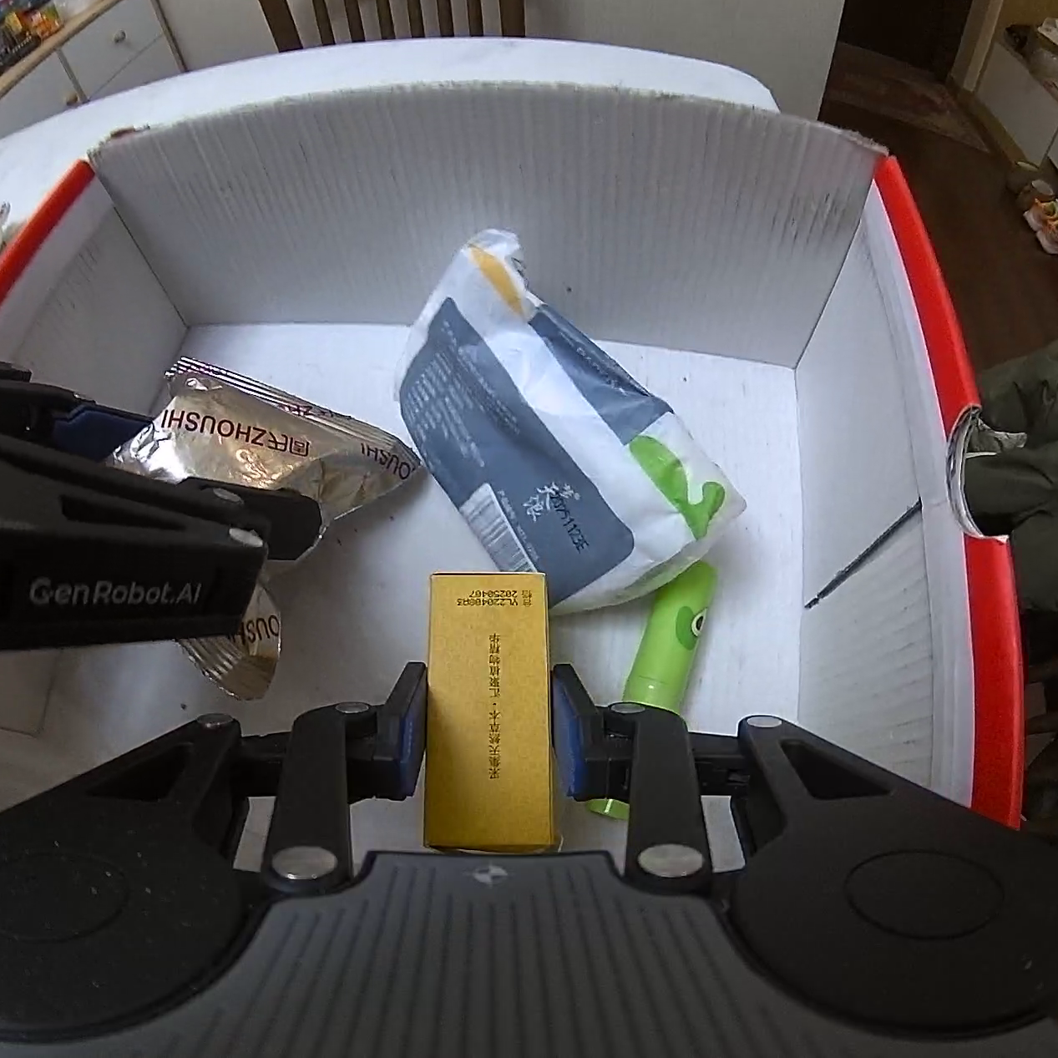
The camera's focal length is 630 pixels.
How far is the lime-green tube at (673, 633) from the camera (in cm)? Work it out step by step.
Actual span ≈ 1.6 cm
Opposite edges: (645, 626), (698, 640)
Span in the image = √((698 - 645)² + (640 - 626)²) = 55 px
Depth = focal length · actual span / span in the image = 630 · 1.6 / 55 = 18.3 cm
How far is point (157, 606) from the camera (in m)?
0.09
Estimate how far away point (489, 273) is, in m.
0.17
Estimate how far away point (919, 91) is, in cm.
158.7
